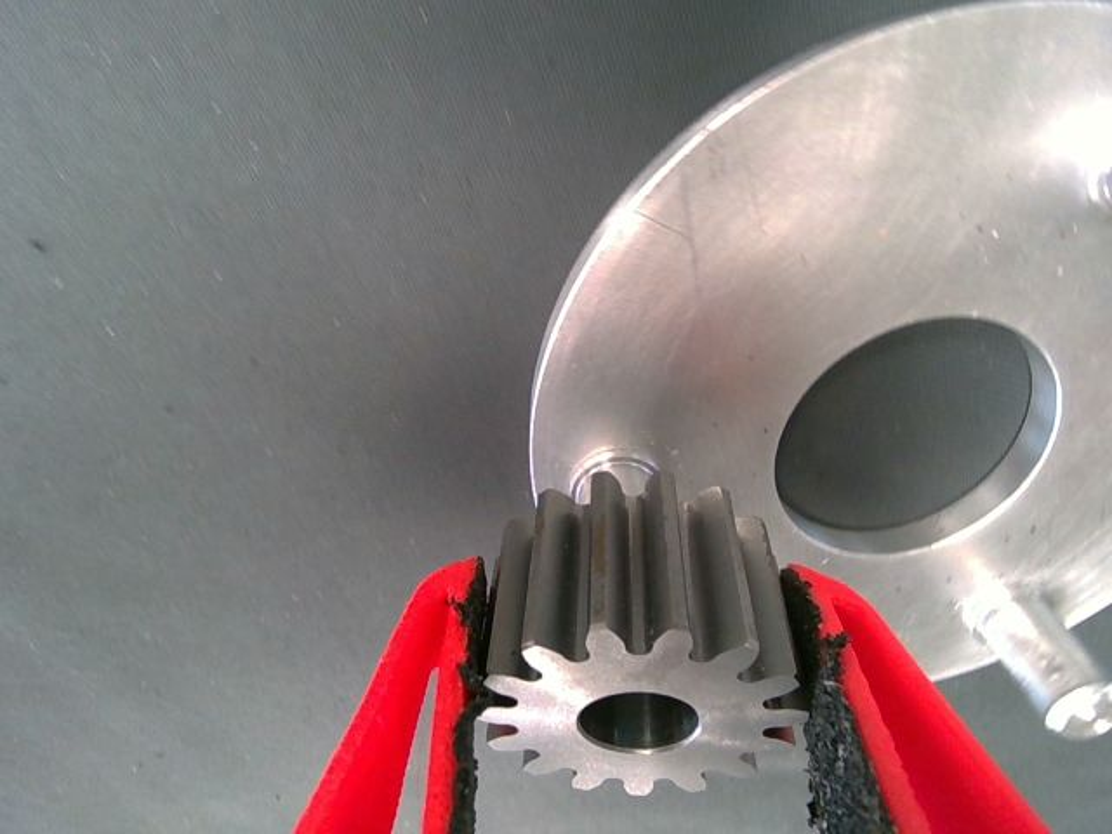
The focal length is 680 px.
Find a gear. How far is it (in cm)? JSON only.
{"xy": [643, 661], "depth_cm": 7.7}
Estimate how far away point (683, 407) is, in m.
0.112
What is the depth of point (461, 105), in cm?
9.3
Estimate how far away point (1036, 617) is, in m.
0.135
